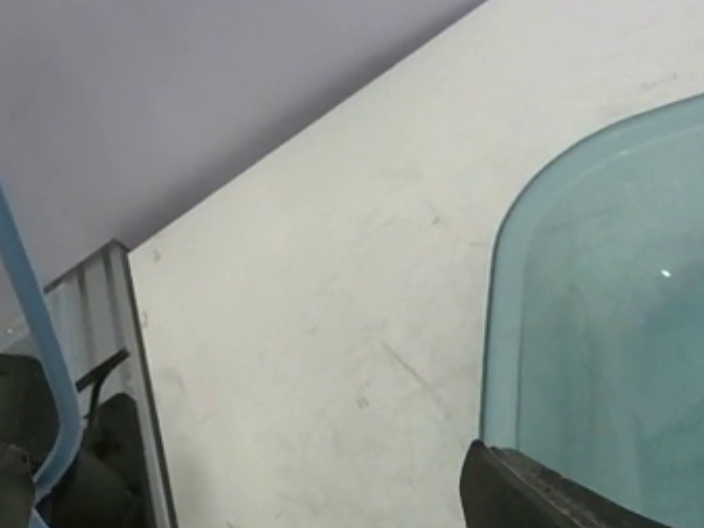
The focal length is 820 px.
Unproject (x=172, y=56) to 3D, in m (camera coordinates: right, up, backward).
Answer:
(-0.138, 0.157, -0.629)

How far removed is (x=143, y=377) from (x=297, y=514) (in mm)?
192

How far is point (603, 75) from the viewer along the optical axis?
55.5 cm

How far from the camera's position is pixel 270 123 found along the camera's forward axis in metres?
0.690

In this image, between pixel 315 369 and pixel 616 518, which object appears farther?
pixel 315 369

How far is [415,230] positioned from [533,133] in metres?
0.097

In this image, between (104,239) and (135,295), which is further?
(104,239)

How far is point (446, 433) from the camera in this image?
435mm

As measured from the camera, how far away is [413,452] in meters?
0.438

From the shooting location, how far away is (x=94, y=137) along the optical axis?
2.117ft

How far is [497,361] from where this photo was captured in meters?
0.339

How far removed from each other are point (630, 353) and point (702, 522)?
0.307 feet

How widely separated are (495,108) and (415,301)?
161 mm

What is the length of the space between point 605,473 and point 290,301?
24.8 centimetres

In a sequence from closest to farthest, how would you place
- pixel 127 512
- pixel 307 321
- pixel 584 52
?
1. pixel 127 512
2. pixel 307 321
3. pixel 584 52

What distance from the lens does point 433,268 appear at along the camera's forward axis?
51.8 centimetres

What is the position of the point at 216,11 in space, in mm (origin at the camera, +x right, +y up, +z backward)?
(-102, 187, -620)

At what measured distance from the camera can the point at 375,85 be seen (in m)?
0.675

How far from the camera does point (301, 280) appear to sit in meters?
0.570

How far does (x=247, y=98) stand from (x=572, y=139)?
26.5 centimetres

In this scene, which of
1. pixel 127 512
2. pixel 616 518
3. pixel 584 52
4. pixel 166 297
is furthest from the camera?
pixel 166 297

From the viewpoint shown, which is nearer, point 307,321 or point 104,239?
point 307,321

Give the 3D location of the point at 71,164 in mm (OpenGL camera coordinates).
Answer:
(-229, 81, -654)
